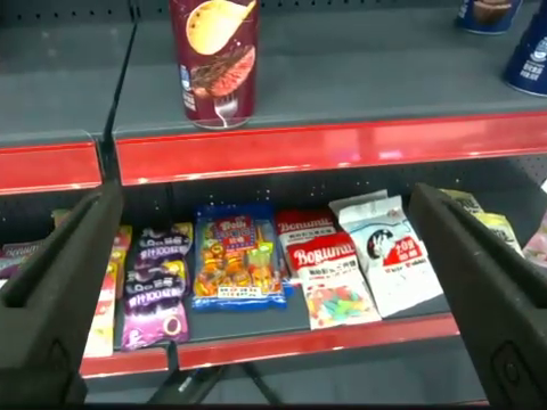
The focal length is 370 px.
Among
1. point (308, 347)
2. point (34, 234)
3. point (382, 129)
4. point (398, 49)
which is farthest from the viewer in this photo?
point (34, 234)

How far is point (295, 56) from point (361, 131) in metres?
0.16

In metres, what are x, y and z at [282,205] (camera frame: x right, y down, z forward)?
(0.017, 0.003, 0.837)

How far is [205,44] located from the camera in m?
0.28

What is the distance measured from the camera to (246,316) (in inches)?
25.55

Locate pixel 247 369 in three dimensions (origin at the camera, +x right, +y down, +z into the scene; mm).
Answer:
(-70, 437, 974)

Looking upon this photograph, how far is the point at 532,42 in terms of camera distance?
1.248 ft

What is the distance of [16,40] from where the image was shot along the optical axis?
0.48 m

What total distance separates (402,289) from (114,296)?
20.37 inches

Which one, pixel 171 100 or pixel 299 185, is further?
pixel 299 185

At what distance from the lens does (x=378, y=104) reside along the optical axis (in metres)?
0.36

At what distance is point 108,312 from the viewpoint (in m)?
0.62

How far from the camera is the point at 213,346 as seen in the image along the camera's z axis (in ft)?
2.03

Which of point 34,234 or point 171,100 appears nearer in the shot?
point 171,100

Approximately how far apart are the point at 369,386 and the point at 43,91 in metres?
0.97

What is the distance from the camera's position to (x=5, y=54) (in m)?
0.45

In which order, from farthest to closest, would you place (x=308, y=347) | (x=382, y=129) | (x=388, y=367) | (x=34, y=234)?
1. (x=388, y=367)
2. (x=34, y=234)
3. (x=308, y=347)
4. (x=382, y=129)

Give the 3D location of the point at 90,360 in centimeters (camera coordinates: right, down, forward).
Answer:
(-30.3, 25.8, 58.6)

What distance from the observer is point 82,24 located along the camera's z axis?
1.710ft

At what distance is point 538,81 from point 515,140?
6.6 cm

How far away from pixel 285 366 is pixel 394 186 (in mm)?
543

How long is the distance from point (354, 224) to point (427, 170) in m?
0.24
